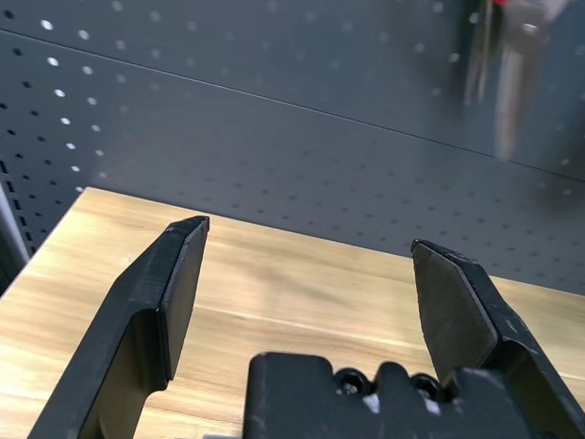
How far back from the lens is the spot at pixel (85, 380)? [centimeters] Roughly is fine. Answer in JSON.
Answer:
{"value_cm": 6}
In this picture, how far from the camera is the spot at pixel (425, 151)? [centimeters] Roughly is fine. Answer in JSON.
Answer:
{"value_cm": 28}
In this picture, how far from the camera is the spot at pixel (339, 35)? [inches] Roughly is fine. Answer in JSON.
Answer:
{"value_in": 9}
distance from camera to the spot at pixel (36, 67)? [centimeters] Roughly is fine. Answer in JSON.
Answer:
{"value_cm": 25}
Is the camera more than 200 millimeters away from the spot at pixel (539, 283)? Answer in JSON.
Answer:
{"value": true}
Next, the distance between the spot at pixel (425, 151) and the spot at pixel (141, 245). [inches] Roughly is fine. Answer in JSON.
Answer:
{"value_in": 9}
